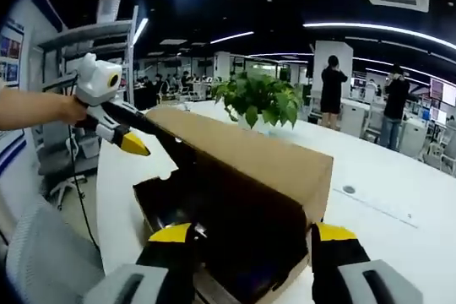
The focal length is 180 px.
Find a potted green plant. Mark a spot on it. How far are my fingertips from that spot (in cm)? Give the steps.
Where the fingertips would meet: at (266, 220), depth ≈ 12.8 cm
Potted green plant: at (263, 100), depth ≈ 65.2 cm
Ahead = object depth - fingertip depth = 65.2 - 12.8 = 52.4 cm
Right of the fingertips ≈ 3.3 cm
Down from the fingertips ≈ -23.7 cm
Total distance = sqrt(ahead^2 + right^2 + down^2) = sqrt(52.4^2 + 3.3^2 + (-23.7)^2) = 57.6 cm
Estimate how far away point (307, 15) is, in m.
3.089
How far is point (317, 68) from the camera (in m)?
5.050
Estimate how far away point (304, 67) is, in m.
5.479
